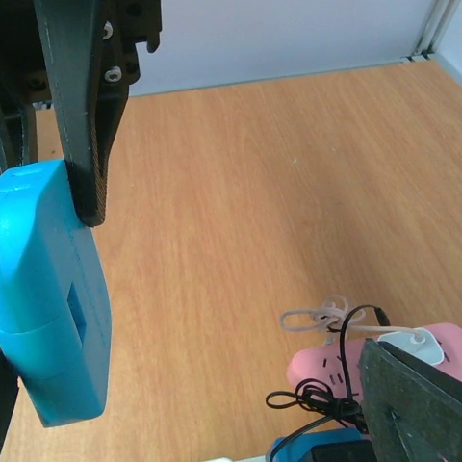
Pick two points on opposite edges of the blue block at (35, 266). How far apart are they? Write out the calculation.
Physical span ~ 6.7 cm
Opposite edges: (0, 176), (94, 417)
Span in pixels = sqrt((94 - 0)**2 + (417 - 176)**2) = 259 px
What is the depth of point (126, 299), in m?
0.421
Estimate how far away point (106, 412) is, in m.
0.352
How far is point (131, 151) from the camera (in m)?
0.566
